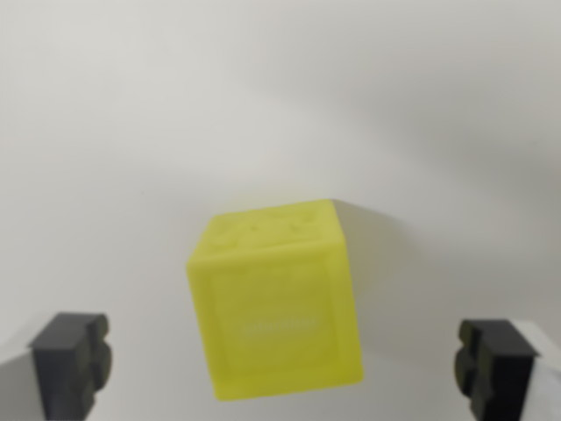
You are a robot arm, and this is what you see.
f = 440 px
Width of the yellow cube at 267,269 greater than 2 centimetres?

Yes

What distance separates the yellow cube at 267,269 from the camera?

14.5 centimetres.

